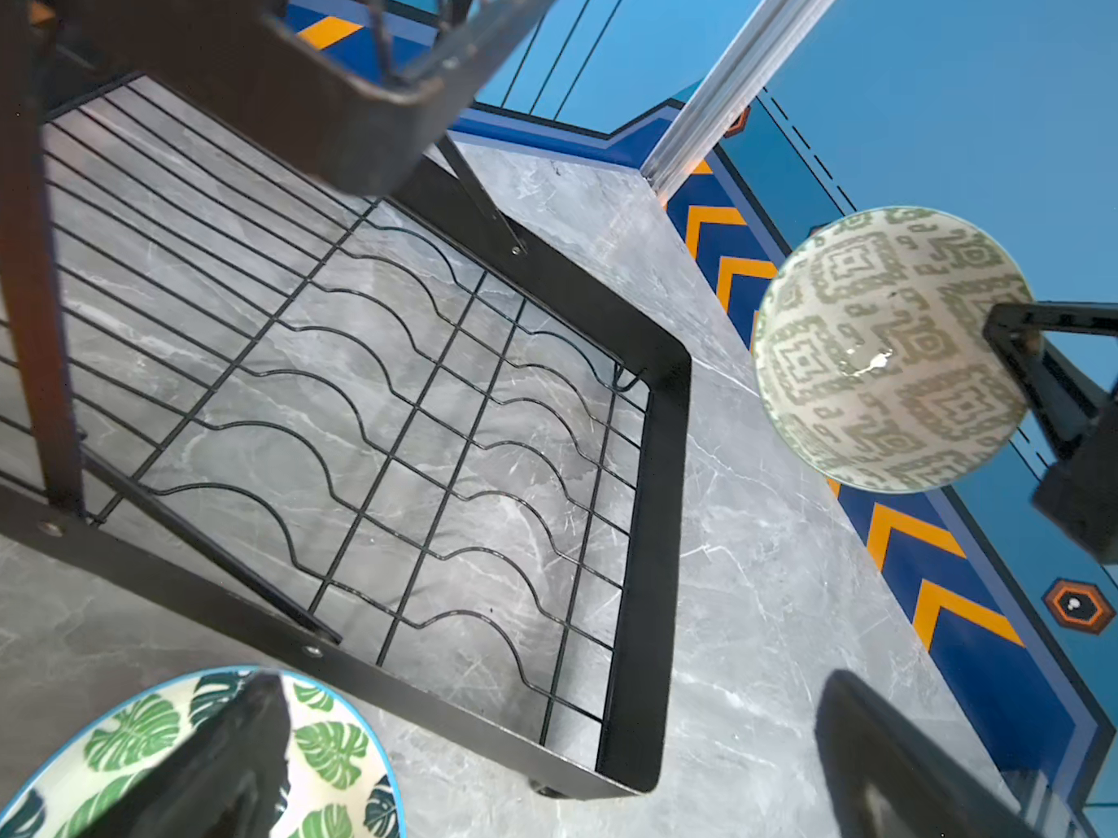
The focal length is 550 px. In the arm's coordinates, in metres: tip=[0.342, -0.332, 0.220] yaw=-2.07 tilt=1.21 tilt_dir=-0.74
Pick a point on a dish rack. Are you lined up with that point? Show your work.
Dish rack: pixel (297, 403)
Going straight down, the gripper lands at: (315, 786)
Offset right in the picture ~ -0.049 m
Offset up in the picture ~ 0.168 m
Picture right, in the arm's axes = (cos(yaw), sin(yaw)) = (cos(-2.07), sin(-2.07)) = (-0.479, -0.878)
Picture up, in the arm's axes = (-sin(yaw), cos(yaw)) = (0.878, -0.479)
Move = offset right * picture right + offset up * picture up = -0.049 * (-0.479, -0.878) + 0.168 * (0.878, -0.479) = (0.171, -0.037) m
New position = tip + move = (0.342, -0.332) + (0.171, -0.037) = (0.513, -0.369) m
Distance to move = sqrt(0.171**2 + (-0.037)**2) = 0.175 m
Lined up (within 0.02 m)? 0.175 >= 0.02, so no
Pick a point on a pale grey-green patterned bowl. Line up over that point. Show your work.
Pale grey-green patterned bowl: pixel (894, 403)
Going straight down, the gripper lands at: (315, 786)
Offset right in the picture ~ 0.210 m
Offset up in the picture ~ 0.153 m
Picture right, in the arm's axes = (cos(yaw), sin(yaw)) = (cos(-2.07), sin(-2.07)) = (-0.479, -0.878)
Picture up, in the arm's axes = (-sin(yaw), cos(yaw)) = (0.878, -0.479)
Move = offset right * picture right + offset up * picture up = 0.210 * (-0.479, -0.878) + 0.153 * (0.878, -0.479) = (0.034, -0.258) m
New position = tip + move = (0.342, -0.332) + (0.034, -0.258) = (0.376, -0.590) m
Distance to move = sqrt(0.034**2 + (-0.258)**2) = 0.260 m
Lined up already (within 0.02 m)? 0.260 >= 0.02, so no
